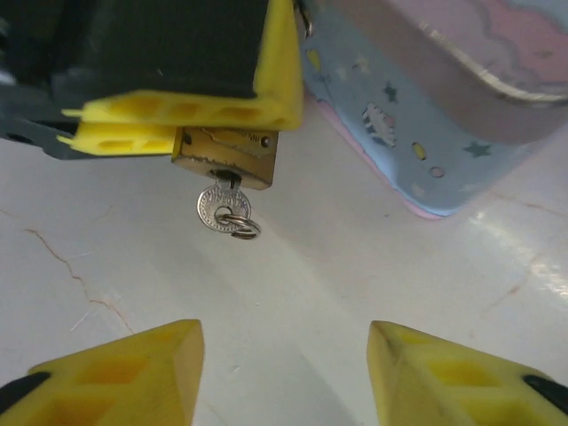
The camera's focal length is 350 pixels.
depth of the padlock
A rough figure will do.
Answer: 99 millimeters
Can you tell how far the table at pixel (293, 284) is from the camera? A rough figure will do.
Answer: 132 millimeters
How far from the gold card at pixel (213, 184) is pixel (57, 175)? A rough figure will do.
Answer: I'd need a view that shows the gold card, and this one doesn't.
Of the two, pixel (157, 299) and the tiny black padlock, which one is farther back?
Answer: I don't see the tiny black padlock anywhere in the frame.
